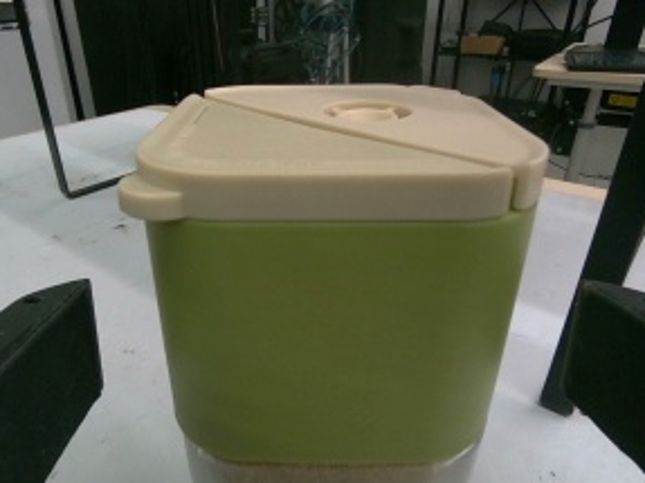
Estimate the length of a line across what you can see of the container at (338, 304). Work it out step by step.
Real span: about 5.4 cm
Edges: (160, 312), (511, 312)
Span in the image = 511 - 160 = 351 px
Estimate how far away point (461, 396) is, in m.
0.078
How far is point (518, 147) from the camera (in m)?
0.068
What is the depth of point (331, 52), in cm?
223.8
